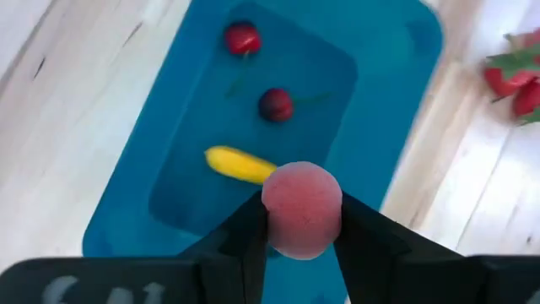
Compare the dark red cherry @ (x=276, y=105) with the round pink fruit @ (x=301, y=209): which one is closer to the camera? The round pink fruit
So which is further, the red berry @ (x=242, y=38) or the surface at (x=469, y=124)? The surface at (x=469, y=124)
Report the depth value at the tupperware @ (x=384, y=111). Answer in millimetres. 170 millimeters
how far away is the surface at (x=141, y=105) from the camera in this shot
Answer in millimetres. 175 millimeters
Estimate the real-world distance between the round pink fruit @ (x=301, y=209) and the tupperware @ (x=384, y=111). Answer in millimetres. 113 millimeters
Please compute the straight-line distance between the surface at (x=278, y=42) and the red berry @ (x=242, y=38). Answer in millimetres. 36 millimeters
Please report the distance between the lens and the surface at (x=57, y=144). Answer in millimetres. 164 millimeters
